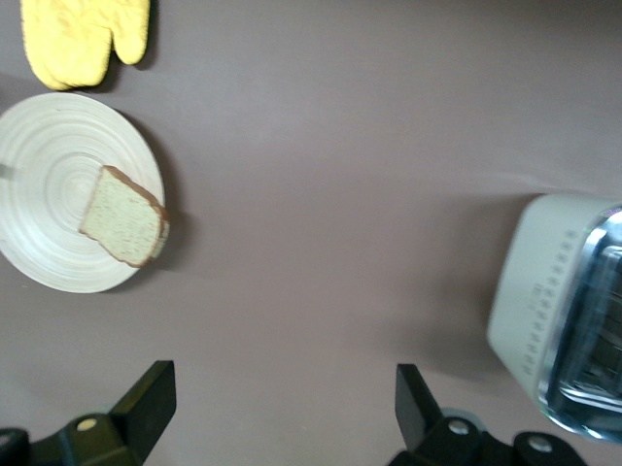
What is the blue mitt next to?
The mitt is yellow, not blue; it's by a plate.
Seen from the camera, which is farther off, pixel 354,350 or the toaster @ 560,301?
pixel 354,350
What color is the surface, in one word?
Gray
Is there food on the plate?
Yes, there is a slice of bread on it.
